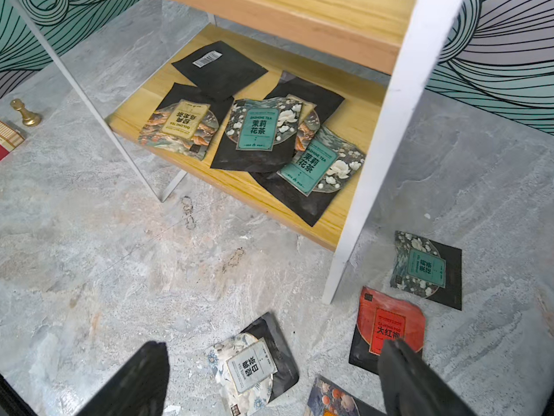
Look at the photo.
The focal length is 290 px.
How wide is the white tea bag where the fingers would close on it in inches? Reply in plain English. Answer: About 3.5 inches, judging by the image.
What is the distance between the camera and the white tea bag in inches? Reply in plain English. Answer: The depth is 13.5 inches.
